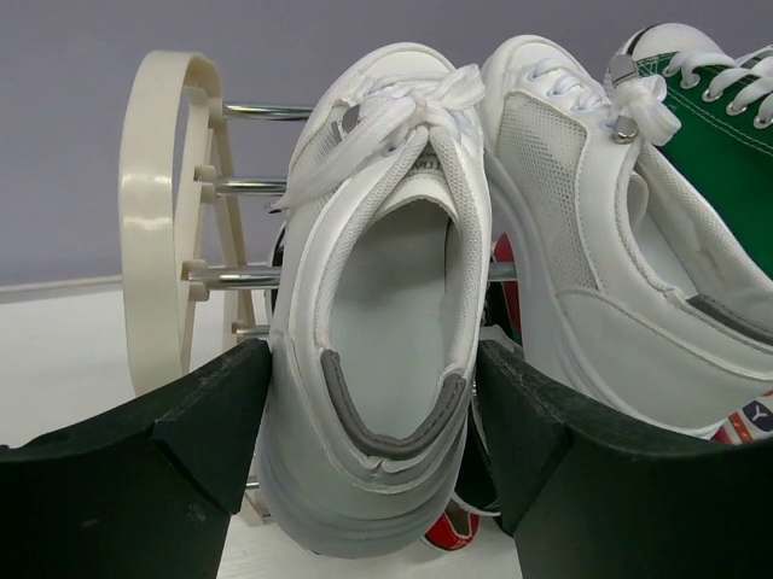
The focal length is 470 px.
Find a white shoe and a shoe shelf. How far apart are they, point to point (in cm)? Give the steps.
White shoe: at (387, 303), depth ≈ 15.7 cm
Shoe shelf: at (151, 217), depth ≈ 14.4 cm
Difference in the image plane ≈ 7.7 cm
Depth difference = 15.7 − 14.4 = 1.3 cm
Straight-line distance = √(difference in the image plane² + depth difference²) = √(7.7² + 1.3²) = 7.8 cm
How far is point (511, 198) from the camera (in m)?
0.225
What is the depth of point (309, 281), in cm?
12.1
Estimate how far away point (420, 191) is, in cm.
12.9
